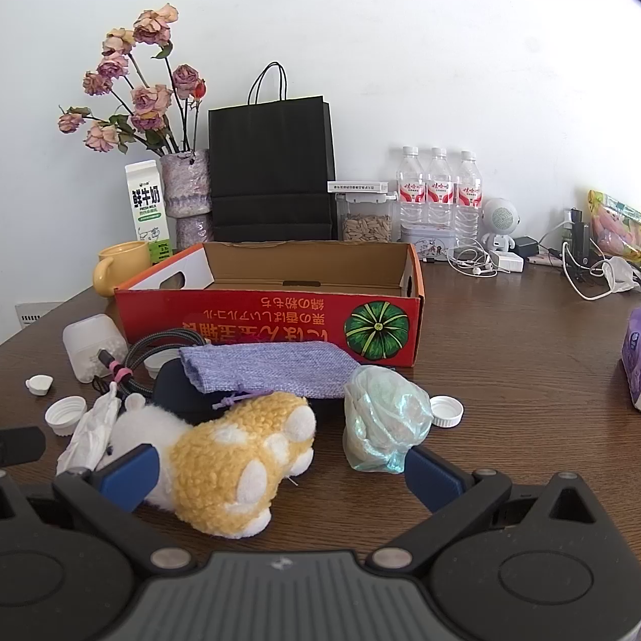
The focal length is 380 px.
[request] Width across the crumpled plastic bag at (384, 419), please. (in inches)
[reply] 2.1
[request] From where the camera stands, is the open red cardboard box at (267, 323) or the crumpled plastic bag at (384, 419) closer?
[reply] crumpled plastic bag
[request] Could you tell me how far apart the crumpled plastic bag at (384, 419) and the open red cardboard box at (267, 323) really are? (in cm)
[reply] 17.6
